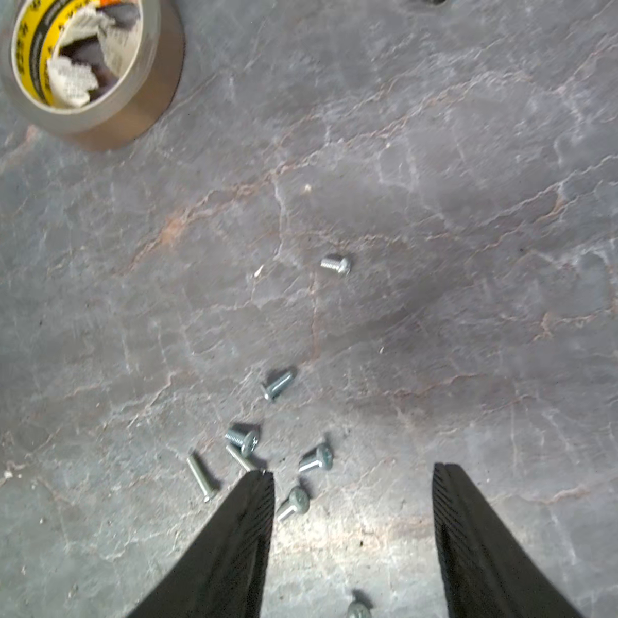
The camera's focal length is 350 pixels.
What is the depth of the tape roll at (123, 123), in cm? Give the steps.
Real size ≈ 10.0 cm
Edges: (0, 75), (181, 75)
Size in the image = 181 - 0 = 181 px
Distance = focal length * real size / size in the image = 350 * 10.0 / 181 = 19.3 cm
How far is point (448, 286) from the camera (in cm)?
16.6
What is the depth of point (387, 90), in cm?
17.9
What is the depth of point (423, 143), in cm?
17.3
